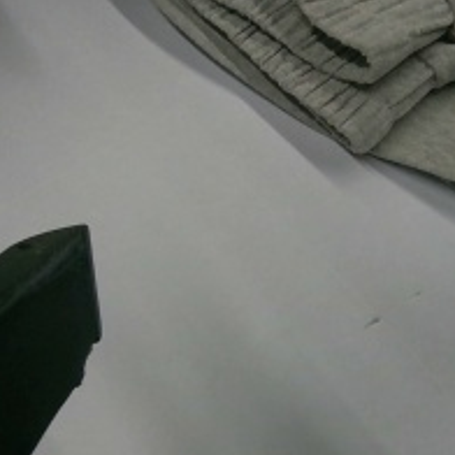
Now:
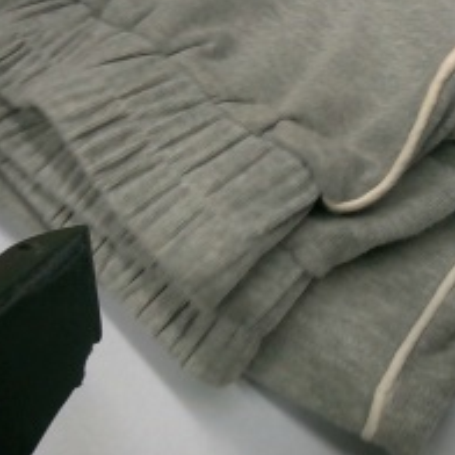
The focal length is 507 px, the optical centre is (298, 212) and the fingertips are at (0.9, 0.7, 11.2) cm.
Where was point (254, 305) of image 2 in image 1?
[397, 91]
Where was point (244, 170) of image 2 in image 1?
[401, 2]
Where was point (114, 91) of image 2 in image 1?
out of view
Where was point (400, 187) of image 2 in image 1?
out of view
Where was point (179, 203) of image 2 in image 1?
[355, 15]
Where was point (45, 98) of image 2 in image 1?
out of view
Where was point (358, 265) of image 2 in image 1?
out of view
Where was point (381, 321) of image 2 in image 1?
out of view
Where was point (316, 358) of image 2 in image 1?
[430, 141]
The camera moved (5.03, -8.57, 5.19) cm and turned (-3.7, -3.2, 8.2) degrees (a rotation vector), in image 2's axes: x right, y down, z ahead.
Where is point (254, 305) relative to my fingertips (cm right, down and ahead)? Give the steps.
Same point in image 1: (397, 91)
Lens distortion: small
With the camera's turn undone = (397, 91) rotated by (3.7, 3.2, -8.2) degrees = (407, 39)
Parallax in y = 39 - 305 = -266 px
Pixels from centre = 39 - 212 = -173 px
Depth = (focal length * move down - pixels from centre * move ahead) / parallax = (507 * (-8.57) - (-173) * 5.19) / (-266) = (-4344.99 - (-897.87)) / (-266) = -3447.12 / (-266) = 13.0 cm
Right of the camera = (x - centre x) * depth / focal length = (254 - 298) * 13.0 / 507 = -1.1 cm
Down from the camera = (y - centre y) * depth / focal length = (305 - 212) * 13.0 / 507 = 2.4 cm
From the fingertips = (right, down, depth) - fingertips = (-1.1, 2.4, 13.0) - (0.9, 0.7, 11.2) = (-2.0, 1.7, 1.8) cm
Would the fingertips close on that exact spot? no
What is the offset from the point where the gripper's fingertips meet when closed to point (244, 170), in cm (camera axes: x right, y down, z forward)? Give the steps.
Same point in image 1: (401, 2)
Lens distortion: small
With the camera's turn undone = (401, 2) rotated by (3.7, 3.2, -8.2) degrees = (399, -55)
Parallax in y = -55 - 170 = -225 px
Pixels from centre = -55 - 212 = -267 px
Depth = (focal length * move down - pixels from centre * move ahead) / parallax = (507 * (-8.57) - (-267) * 5.19) / (-225) = (-4344.99 - (-1385.73)) / (-225) = -2959.26 / (-225) = 13.2 cm
Right of the camera = (x - centre x) * depth / focal length = (244 - 298) * 13.2 / 507 = -1.4 cm
Down from the camera = (y - centre y) * depth / focal length = (170 - 212) * 13.2 / 507 = -1.1 cm
From the fingertips = (right, down, depth) - fingertips = (-1.4, -1.1, 13.2) - (0.9, 0.7, 11.2) = (-2.3, -1.8, 2.0) cm
Would the fingertips close on that exact spot? no
